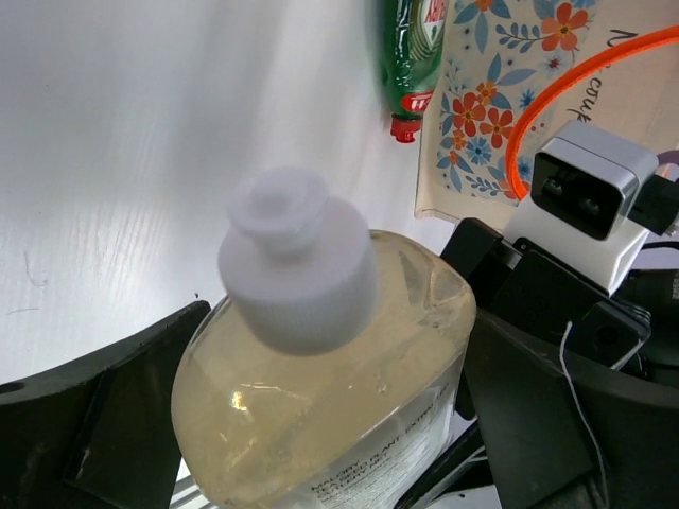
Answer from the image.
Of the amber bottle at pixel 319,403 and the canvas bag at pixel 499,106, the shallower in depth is the amber bottle.
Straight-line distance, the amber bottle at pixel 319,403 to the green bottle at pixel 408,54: 33.7cm.
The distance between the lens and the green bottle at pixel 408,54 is 36.0cm.
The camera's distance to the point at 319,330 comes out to 11.6cm.
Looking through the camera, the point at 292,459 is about 10.3cm away.
